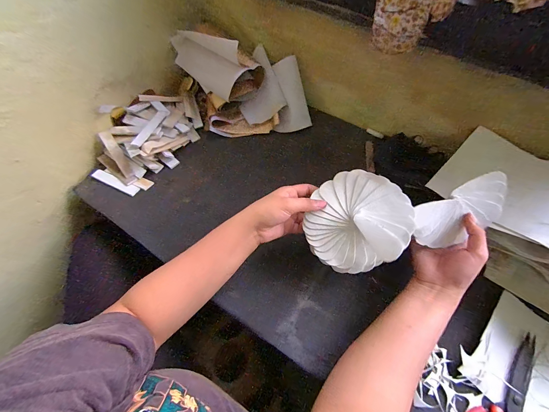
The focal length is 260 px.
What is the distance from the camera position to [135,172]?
50.3 centimetres

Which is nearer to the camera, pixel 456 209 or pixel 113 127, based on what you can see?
pixel 456 209

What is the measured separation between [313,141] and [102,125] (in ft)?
1.376

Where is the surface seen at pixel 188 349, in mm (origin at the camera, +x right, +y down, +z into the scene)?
(-176, 294, 537)

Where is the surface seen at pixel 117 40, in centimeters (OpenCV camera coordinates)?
(-28.0, -29.4, 46.7)

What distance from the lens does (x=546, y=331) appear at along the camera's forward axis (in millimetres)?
377

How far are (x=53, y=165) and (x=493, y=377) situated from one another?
0.760 m

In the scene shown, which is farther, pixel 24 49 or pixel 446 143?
pixel 446 143

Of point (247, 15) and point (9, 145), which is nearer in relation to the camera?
point (9, 145)

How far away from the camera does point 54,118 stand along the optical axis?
43.6 cm

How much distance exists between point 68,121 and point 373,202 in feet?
1.708

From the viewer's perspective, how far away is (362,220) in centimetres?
34.1

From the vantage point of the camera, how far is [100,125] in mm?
508

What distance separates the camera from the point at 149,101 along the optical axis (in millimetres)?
551

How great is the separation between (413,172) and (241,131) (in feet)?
1.154

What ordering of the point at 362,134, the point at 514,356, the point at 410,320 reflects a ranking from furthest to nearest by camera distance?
the point at 362,134
the point at 514,356
the point at 410,320

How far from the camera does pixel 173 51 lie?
0.570 meters

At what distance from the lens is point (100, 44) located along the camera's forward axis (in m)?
0.449

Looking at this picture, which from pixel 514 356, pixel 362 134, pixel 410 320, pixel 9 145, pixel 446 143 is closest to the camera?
pixel 410 320

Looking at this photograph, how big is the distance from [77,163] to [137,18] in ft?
0.957

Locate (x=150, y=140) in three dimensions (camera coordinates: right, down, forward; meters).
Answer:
(-0.240, -0.126, 0.508)

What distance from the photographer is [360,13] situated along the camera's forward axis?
42.9cm

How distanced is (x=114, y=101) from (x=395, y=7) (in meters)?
0.499
